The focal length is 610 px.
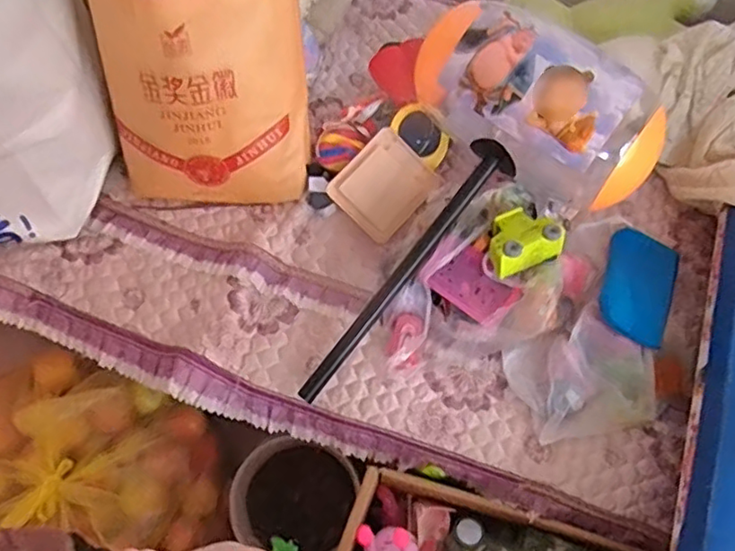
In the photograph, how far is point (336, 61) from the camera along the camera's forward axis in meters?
1.072

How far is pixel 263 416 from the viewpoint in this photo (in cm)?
85.9

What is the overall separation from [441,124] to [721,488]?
610 mm

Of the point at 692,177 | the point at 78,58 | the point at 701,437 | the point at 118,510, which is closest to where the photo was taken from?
the point at 701,437

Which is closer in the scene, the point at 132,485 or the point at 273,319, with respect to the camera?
the point at 273,319

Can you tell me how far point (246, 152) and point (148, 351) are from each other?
1.040 feet

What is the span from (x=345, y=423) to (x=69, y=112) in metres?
0.563

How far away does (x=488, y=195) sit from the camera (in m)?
0.870

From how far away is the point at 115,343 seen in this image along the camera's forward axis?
2.871ft

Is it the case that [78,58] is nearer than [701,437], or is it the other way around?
[701,437]

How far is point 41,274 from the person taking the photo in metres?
0.890

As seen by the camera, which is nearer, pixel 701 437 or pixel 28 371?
pixel 701 437

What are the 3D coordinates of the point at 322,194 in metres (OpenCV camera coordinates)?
(-0.069, -0.126, 0.941)

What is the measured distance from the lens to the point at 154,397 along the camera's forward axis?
1.029m

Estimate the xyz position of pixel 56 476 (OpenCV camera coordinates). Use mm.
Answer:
(-491, 316, 963)

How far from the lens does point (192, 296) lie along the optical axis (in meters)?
0.888

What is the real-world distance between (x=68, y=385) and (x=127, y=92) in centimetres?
52.1

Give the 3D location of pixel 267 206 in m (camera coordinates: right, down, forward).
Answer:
(-0.156, -0.108, 0.956)

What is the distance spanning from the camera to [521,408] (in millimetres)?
838

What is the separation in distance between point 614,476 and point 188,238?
27.60 inches

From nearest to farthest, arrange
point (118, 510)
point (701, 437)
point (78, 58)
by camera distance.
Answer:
point (701, 437), point (78, 58), point (118, 510)

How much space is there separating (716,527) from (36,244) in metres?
0.938

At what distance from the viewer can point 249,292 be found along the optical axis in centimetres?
88.1
